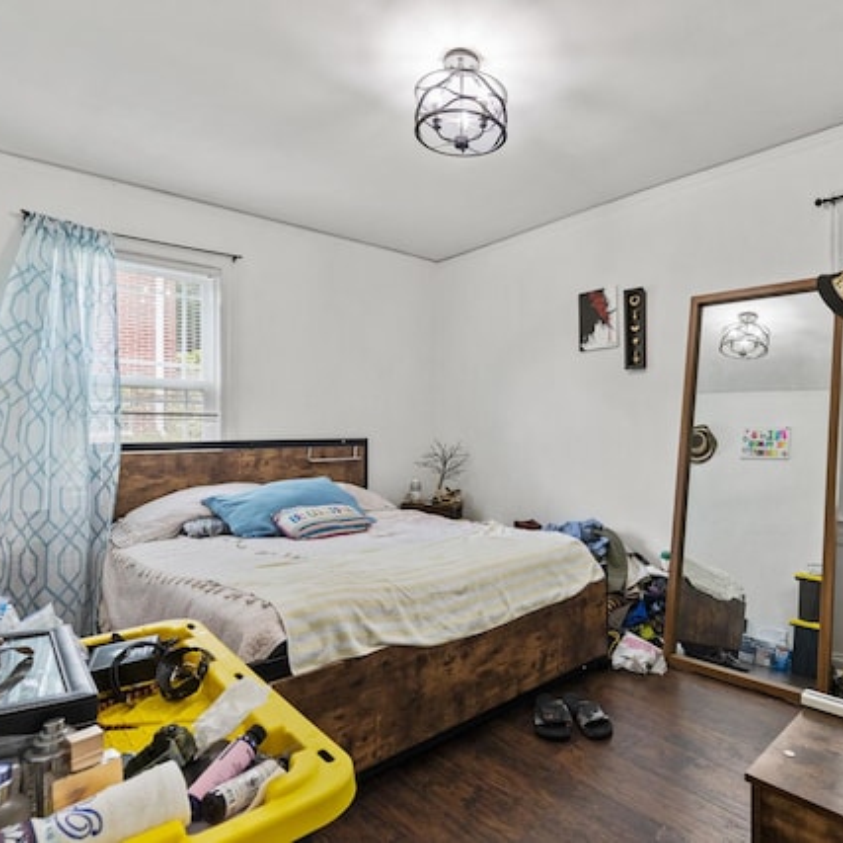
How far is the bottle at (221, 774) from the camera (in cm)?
67.9
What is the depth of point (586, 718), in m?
2.32
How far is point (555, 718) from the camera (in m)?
2.32
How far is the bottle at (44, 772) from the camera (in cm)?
61.2
